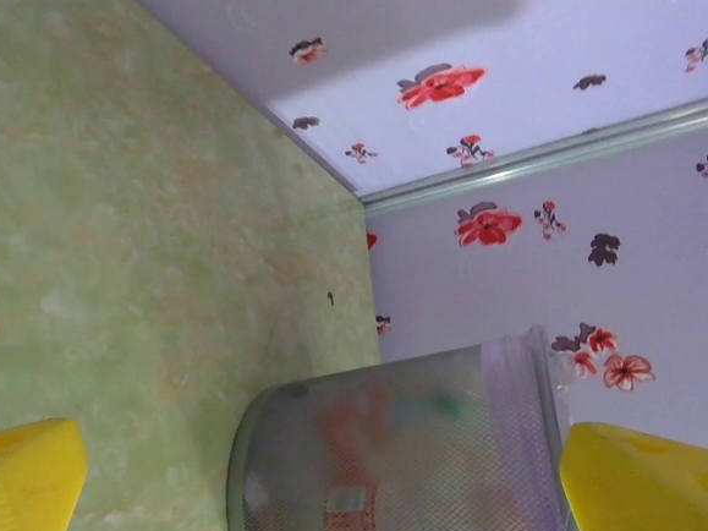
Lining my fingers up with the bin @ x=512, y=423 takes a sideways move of 11cm right.
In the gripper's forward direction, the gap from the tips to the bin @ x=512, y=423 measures 12cm.
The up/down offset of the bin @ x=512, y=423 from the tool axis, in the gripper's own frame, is 13cm down.
